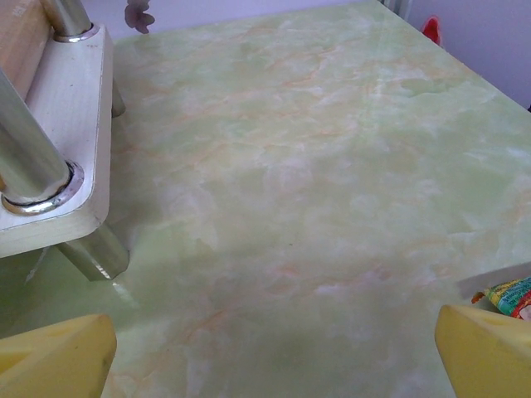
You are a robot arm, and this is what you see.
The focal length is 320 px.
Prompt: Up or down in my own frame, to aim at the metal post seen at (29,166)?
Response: up

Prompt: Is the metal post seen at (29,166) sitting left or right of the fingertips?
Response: left

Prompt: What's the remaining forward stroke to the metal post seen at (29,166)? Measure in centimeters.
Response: 4.1

